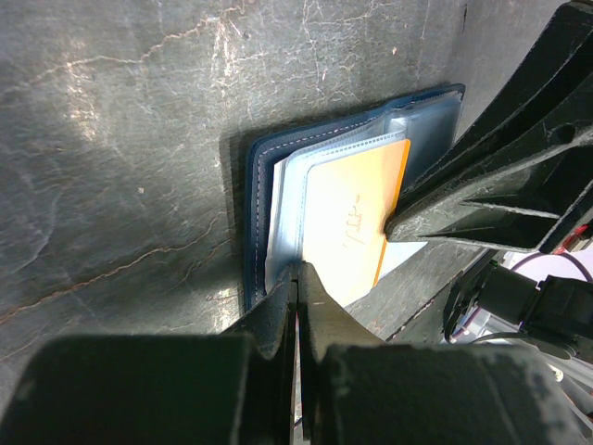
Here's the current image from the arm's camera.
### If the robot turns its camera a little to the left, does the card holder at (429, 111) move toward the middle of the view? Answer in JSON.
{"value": "no"}

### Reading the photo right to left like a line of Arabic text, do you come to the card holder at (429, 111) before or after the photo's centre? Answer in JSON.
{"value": "before"}

